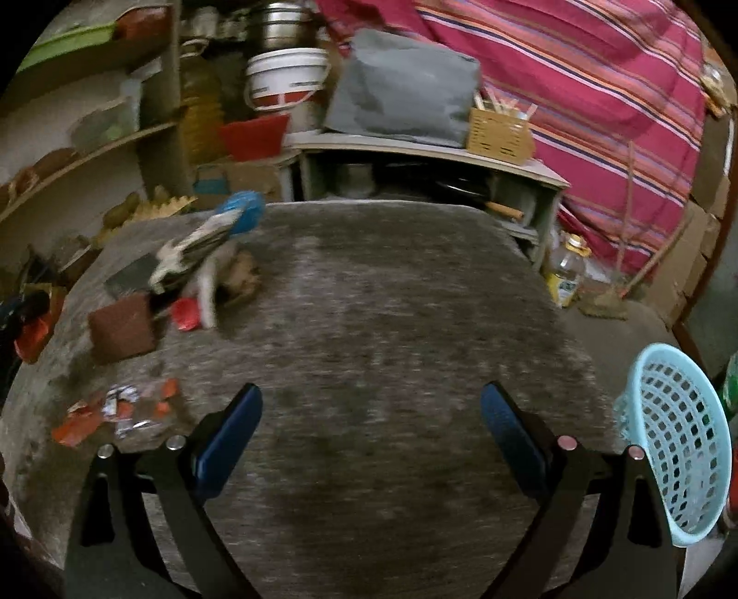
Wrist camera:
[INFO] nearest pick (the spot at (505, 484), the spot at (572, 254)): the spot at (505, 484)
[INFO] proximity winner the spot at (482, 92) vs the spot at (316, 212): the spot at (316, 212)
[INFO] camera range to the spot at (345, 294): 0.275 m
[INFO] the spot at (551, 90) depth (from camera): 0.661 m
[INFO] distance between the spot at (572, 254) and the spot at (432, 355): 0.979 m
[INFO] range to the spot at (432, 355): 0.218 m
